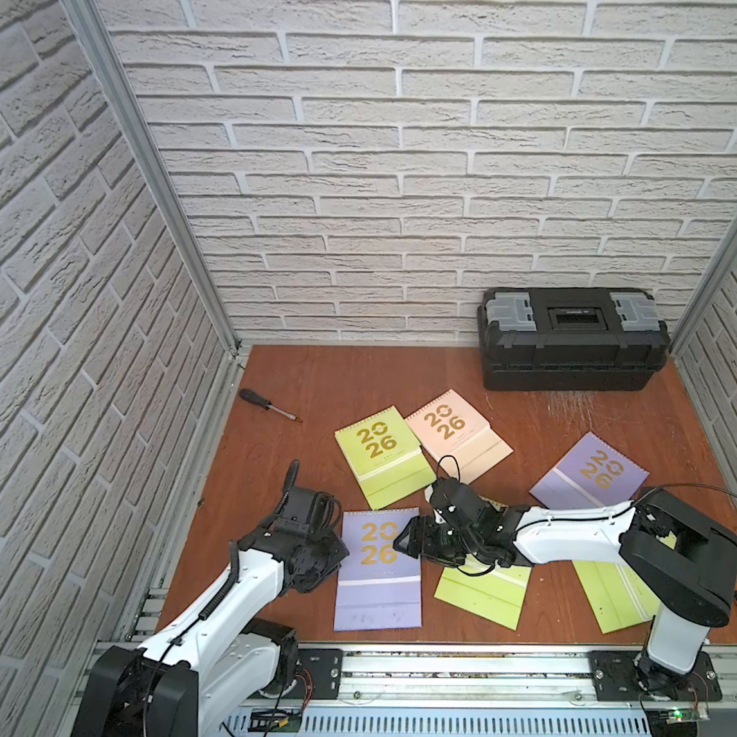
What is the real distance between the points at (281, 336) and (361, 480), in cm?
50.8
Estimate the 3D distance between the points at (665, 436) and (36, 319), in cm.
117.5
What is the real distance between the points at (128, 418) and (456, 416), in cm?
64.9
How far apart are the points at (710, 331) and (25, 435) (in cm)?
134.4
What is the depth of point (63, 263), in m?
0.69
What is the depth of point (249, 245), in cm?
105.0
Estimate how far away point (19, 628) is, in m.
0.63
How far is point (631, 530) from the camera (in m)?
0.51
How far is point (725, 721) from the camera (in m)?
0.72
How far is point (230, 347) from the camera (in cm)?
125.2
